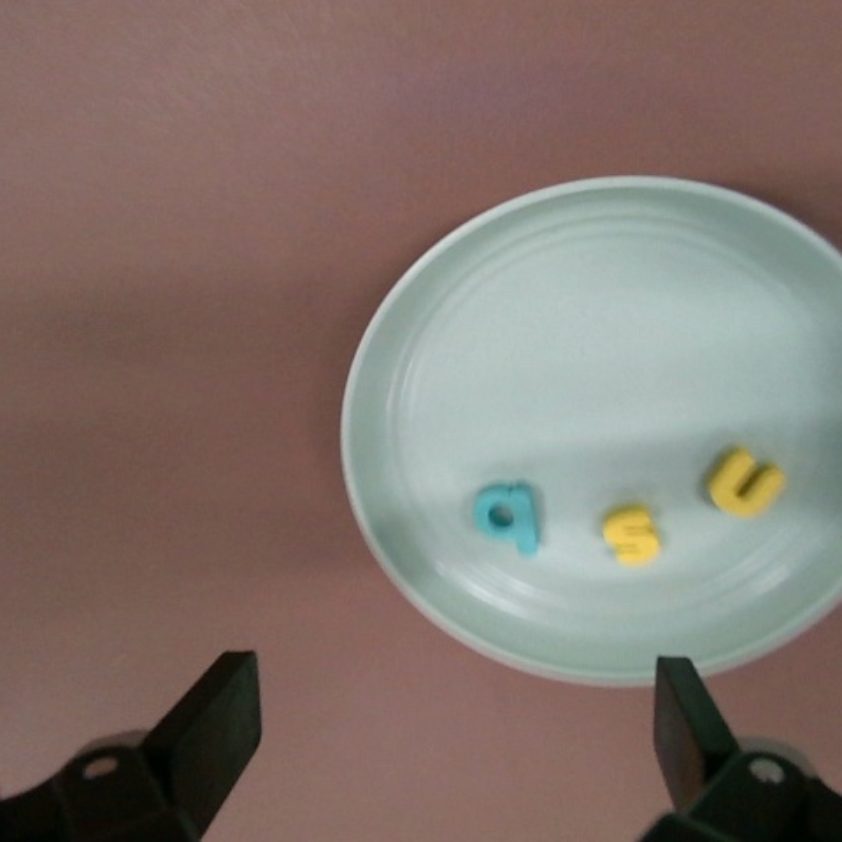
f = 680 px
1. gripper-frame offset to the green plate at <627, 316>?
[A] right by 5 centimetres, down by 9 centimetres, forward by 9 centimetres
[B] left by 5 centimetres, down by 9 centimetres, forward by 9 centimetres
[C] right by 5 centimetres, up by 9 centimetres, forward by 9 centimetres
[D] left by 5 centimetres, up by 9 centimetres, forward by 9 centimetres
[C]
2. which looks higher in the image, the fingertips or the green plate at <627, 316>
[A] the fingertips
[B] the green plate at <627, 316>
[B]
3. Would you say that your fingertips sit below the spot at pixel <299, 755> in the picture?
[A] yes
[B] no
[B]
